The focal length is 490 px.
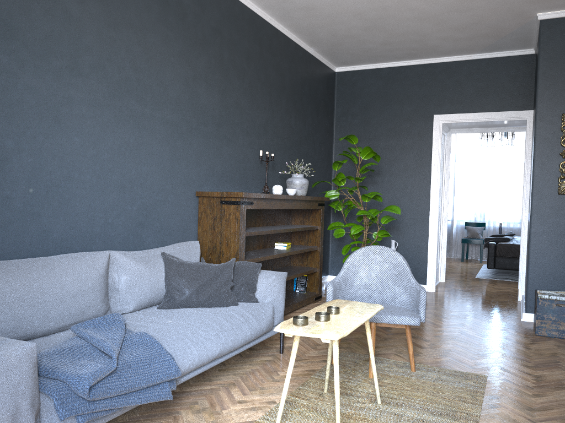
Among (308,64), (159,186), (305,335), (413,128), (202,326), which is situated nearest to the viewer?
(305,335)

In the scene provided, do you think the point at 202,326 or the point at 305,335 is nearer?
the point at 305,335

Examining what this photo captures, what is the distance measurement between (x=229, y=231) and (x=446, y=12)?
3.05 m

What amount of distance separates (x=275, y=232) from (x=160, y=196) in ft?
4.05

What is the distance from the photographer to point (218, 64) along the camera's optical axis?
13.9 ft

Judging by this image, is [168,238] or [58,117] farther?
[168,238]

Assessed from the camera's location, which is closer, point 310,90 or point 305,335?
point 305,335

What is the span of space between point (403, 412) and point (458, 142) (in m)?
8.87

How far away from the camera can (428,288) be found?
20.7 ft

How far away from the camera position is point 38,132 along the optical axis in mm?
2697

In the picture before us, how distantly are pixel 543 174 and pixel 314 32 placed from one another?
282 centimetres

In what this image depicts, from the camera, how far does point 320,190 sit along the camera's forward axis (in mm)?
6528

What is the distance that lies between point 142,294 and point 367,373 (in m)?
1.52

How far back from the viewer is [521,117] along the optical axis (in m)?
5.83

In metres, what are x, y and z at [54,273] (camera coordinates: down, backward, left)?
(0.27, -2.42, 1.13)

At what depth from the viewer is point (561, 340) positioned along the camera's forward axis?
13.7 feet

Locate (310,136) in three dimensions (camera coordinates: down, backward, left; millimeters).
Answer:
(-1040, -6161, -358)

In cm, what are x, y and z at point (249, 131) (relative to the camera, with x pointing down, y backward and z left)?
(-85, -477, 32)

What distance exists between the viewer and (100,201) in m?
3.12

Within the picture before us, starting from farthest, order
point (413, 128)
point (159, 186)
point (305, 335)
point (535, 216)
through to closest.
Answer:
point (413, 128)
point (535, 216)
point (159, 186)
point (305, 335)

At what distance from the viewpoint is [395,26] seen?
5.18 metres

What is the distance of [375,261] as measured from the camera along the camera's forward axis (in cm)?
350

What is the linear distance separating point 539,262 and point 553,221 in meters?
0.43
